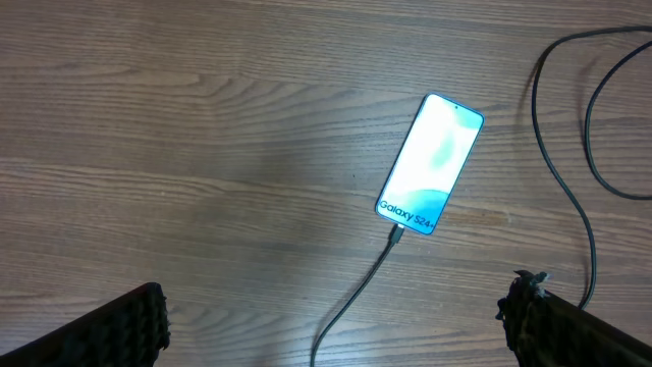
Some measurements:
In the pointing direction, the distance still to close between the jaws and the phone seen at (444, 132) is 31cm.
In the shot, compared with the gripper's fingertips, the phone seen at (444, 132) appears higher.
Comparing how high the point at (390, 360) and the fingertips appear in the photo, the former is lower.
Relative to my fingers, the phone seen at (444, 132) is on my right.
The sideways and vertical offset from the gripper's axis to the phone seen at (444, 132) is 14cm to the right and 4cm down.
